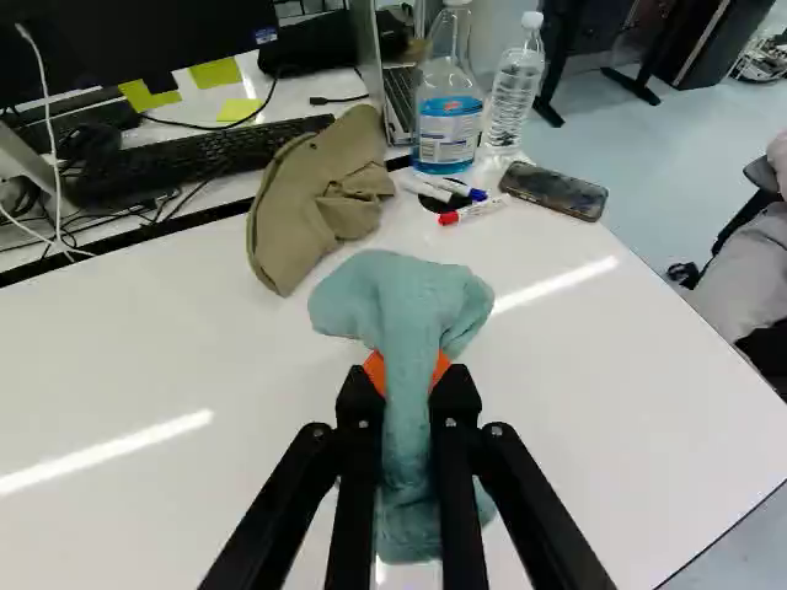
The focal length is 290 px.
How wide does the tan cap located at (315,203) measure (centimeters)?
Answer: Around 28.2 cm, I'd say.
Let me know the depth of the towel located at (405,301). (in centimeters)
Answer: Roughly 13.3 cm from the viewpoint.
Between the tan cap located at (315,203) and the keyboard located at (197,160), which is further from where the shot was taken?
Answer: I'd go with the keyboard.
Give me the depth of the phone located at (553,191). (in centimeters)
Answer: Depth: 46.9 cm.
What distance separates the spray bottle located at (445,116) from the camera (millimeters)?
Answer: Looks like 427 mm.
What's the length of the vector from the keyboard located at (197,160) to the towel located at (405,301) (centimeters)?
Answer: Roughly 54.2 cm in a straight line.
